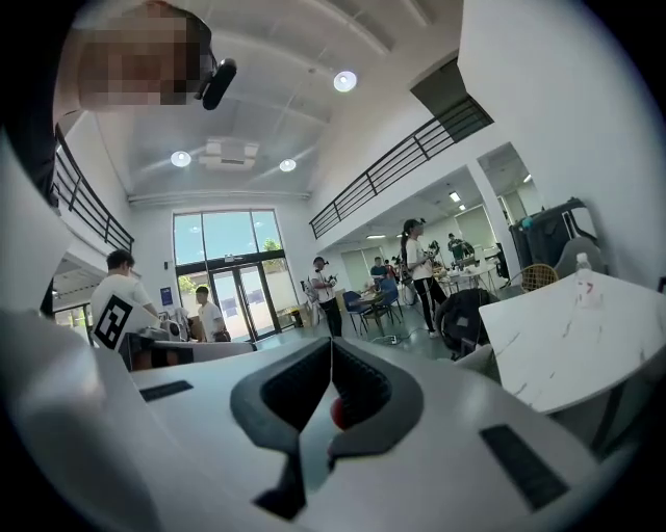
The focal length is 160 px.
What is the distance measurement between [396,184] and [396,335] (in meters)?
3.215

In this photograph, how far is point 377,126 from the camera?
10.844ft

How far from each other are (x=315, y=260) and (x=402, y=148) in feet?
10.878

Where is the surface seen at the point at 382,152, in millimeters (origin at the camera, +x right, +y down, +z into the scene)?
(1210, -2795, 3416)

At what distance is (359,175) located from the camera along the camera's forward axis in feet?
13.364

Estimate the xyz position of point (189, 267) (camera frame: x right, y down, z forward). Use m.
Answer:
(-3.913, 0.172, 3.299)

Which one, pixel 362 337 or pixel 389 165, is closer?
pixel 362 337

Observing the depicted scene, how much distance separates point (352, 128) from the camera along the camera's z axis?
3833 mm

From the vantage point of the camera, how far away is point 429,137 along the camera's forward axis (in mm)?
2534

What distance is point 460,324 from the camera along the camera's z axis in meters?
0.970

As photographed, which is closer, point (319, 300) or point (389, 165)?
point (319, 300)

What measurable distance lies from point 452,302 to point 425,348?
82.7 centimetres

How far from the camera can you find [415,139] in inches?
108.04

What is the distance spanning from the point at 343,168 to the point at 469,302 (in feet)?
15.648

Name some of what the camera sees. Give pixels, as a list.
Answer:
- table (579,333)

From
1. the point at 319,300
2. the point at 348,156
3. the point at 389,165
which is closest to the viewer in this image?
the point at 319,300

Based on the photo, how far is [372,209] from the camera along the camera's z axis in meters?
3.982

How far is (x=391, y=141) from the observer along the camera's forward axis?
3167 mm
